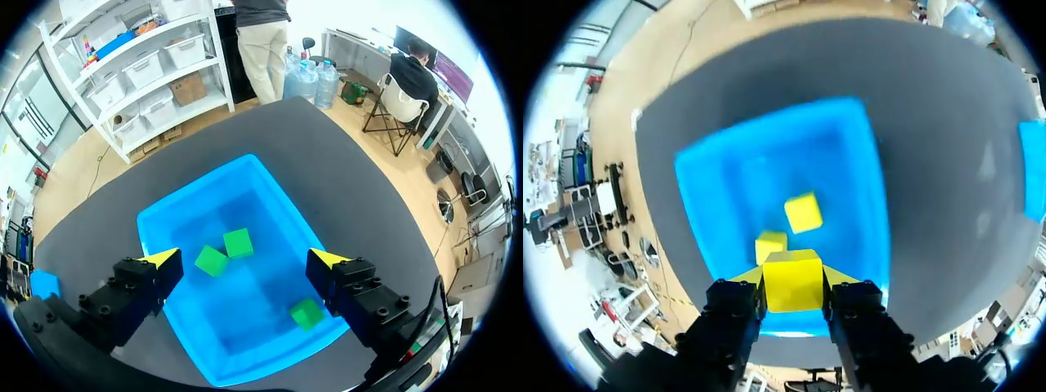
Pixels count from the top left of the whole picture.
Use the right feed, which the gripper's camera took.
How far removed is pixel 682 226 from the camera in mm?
248

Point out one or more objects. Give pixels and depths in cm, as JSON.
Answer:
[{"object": "yellow cube", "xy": [794, 283], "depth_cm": 9.6}]

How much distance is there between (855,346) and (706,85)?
294mm

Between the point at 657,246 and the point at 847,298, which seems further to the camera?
the point at 657,246

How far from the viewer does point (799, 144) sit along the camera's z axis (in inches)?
7.43

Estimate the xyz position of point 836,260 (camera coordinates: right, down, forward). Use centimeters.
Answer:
(6.4, 8.2, 20.7)

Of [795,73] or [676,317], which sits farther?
[676,317]

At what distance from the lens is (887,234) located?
124 millimetres

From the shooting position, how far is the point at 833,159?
0.18 m

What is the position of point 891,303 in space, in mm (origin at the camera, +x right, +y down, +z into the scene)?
(168, 172, 206)

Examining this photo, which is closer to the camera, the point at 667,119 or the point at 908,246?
the point at 908,246

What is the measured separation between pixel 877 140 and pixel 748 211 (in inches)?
6.80

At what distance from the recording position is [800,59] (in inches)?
6.66

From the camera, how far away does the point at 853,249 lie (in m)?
0.20

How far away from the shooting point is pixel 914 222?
178mm

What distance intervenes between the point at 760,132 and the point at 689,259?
0.25 meters

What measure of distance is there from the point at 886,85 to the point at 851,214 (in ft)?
0.54

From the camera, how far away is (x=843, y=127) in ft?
0.53
